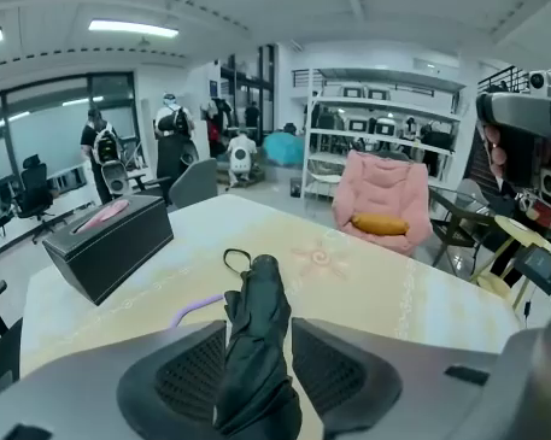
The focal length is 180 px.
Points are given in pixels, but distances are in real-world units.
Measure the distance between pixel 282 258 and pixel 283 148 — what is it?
3.568m

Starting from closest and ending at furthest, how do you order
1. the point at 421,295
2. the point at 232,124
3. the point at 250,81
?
1. the point at 421,295
2. the point at 232,124
3. the point at 250,81

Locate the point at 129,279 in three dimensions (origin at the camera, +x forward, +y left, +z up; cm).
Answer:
(24.6, 24.6, -9.9)

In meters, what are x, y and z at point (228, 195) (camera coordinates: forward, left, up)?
(0.600, 0.158, 0.082)

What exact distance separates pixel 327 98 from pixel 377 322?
267.4 cm

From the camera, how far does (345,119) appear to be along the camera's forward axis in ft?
7.840

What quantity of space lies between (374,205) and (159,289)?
1496 millimetres

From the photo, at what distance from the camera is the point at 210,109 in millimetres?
4208

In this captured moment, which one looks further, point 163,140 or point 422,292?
point 163,140

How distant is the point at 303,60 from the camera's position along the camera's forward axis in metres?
6.143

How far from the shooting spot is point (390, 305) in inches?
9.09

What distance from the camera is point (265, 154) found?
12.406ft

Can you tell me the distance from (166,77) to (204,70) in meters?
1.184

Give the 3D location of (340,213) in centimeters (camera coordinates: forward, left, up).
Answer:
(111.9, -40.8, 3.9)

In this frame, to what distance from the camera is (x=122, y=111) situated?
9.372 ft

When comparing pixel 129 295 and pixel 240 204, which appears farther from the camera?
pixel 240 204

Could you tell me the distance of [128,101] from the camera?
2893mm

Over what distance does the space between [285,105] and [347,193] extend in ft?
24.647

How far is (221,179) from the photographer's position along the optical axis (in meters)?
3.709

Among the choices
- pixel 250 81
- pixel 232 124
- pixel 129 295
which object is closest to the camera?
pixel 129 295

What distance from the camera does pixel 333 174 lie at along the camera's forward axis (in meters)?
2.663

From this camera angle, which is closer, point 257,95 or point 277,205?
point 277,205

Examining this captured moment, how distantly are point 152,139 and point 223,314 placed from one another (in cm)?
438.4
